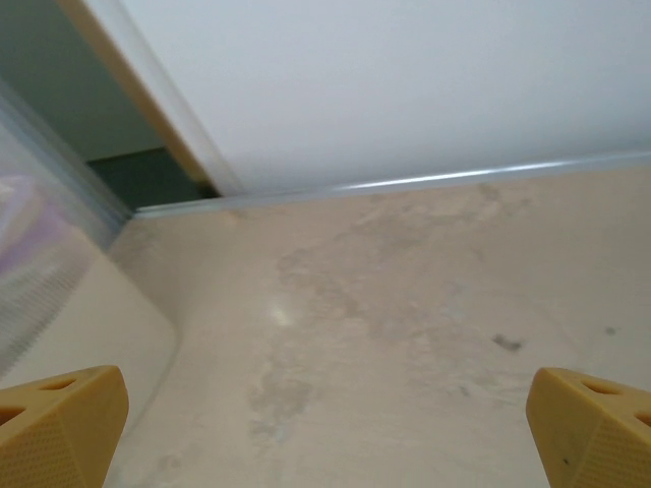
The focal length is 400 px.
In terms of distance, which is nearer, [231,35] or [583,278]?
[583,278]

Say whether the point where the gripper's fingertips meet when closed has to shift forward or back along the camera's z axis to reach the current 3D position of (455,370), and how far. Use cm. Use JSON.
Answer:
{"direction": "forward", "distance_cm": 35.1}

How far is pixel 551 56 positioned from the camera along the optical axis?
542 millimetres

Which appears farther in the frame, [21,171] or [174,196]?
[174,196]

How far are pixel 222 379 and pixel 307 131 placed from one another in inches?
17.81

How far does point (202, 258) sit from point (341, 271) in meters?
0.285

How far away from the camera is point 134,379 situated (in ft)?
1.755

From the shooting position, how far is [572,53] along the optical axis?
534 mm

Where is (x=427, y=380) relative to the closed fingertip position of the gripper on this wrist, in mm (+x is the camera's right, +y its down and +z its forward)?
(117, 123, 355)

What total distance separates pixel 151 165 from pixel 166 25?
2588 millimetres

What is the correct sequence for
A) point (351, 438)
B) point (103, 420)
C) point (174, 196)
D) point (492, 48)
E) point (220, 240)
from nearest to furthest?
point (103, 420) → point (351, 438) → point (492, 48) → point (220, 240) → point (174, 196)

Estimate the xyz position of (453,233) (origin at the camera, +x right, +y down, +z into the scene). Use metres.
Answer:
(0.185, -0.012, 0.570)

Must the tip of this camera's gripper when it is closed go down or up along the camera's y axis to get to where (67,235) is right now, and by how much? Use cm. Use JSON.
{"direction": "up", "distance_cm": 4.1}

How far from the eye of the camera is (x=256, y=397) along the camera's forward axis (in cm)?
51.1

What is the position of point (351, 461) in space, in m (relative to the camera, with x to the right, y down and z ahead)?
(0.030, 0.232, 0.421)

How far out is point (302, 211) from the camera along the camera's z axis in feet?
2.371

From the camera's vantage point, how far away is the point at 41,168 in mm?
806

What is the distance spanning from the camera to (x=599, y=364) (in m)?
0.398

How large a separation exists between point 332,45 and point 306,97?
0.105 metres

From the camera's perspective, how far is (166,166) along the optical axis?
2.910 meters

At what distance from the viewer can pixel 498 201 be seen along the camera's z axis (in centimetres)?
57.9

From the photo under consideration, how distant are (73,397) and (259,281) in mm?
573

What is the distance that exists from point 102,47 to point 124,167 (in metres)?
2.756

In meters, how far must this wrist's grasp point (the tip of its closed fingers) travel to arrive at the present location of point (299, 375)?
0.439

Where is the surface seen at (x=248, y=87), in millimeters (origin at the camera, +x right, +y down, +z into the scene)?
(-131, -270, 702)

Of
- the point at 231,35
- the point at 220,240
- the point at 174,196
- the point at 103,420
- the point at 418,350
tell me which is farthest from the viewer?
the point at 174,196

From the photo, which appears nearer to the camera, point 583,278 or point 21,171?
point 583,278
